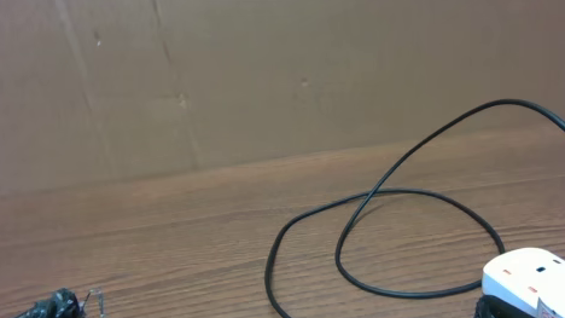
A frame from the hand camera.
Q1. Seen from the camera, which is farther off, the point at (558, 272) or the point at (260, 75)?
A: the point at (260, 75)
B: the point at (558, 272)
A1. A: the point at (260, 75)

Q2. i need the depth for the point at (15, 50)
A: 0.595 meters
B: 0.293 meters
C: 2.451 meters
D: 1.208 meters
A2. A: 0.595 meters

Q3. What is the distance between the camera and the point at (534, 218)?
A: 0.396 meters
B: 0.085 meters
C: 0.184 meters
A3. A: 0.396 meters

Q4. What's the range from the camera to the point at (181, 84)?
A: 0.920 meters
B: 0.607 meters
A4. B: 0.607 meters

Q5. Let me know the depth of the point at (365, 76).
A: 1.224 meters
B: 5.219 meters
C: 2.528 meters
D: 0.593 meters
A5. D: 0.593 meters

